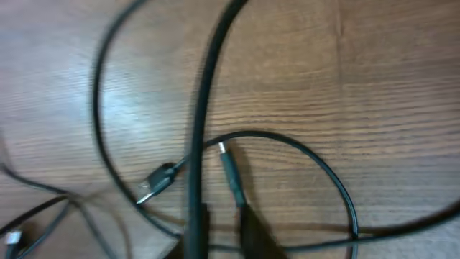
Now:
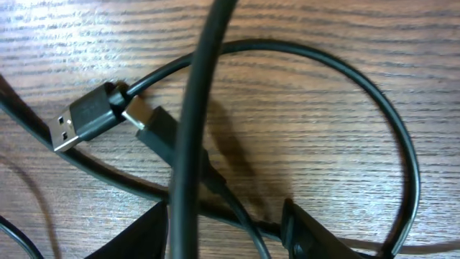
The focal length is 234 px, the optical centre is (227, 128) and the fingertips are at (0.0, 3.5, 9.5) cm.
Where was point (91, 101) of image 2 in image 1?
[157, 173]
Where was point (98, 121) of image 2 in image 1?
[161, 184]
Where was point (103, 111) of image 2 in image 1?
[163, 178]
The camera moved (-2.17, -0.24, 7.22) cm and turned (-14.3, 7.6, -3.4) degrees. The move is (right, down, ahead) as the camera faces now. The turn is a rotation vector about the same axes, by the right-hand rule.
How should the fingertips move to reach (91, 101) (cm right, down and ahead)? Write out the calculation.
Same point in image 1: (157, 173)
Lens distortion: small
Corrected for the turn = (157, 173) rotated by (14.3, -7.6, 3.4) degrees = (122, 109)
Parallax in x = 122 - 91 = 31 px
Pixels from centre = 122 - 227 = -105 px
Depth = (focal length × move right - pixels from centre × move ahead) / parallax = (234 × (-2.17) - (-105) × 7.22) / 31 = (-507.78 - (-758.1)) / 31 = 250.32 / 31 = 8.1 cm
Right of the camera = (x - centre x) × depth / focal length = (91 - 227) × 8.1 / 234 = -4.7 cm
Down from the camera = (y - centre y) × depth / focal length = (101 - 128) × 8.1 / 234 = -0.9 cm
From the fingertips = (right, down, depth) - fingertips = (-4.7, -0.9, 8.1) - (0.0, 3.5, 9.5) = (-4.7, -4.4, -1.4) cm
Would the fingertips close on that exact spot? no
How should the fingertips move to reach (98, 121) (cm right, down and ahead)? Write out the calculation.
Same point in image 1: (161, 184)
Lens distortion: small
Corrected for the turn = (161, 184) rotated by (14.3, -7.6, 3.4) degrees = (127, 121)
Parallax in x = 127 - 98 = 29 px
Pixels from centre = 127 - 227 = -100 px
Depth = (focal length × move right - pixels from centre × move ahead) / parallax = (234 × (-2.17) - (-100) × 7.22) / 29 = (-507.78 - (-722)) / 29 = 214.22 / 29 = 7.4 cm
Right of the camera = (x - centre x) × depth / focal length = (98 - 227) × 7.4 / 234 = -4.1 cm
Down from the camera = (y - centre y) × depth / focal length = (121 - 128) × 7.4 / 234 = -0.2 cm
From the fingertips = (right, down, depth) - fingertips = (-4.1, -0.2, 7.4) - (0.0, 3.5, 9.5) = (-4.1, -3.7, -2.1) cm
Would the fingertips close on that exact spot? no
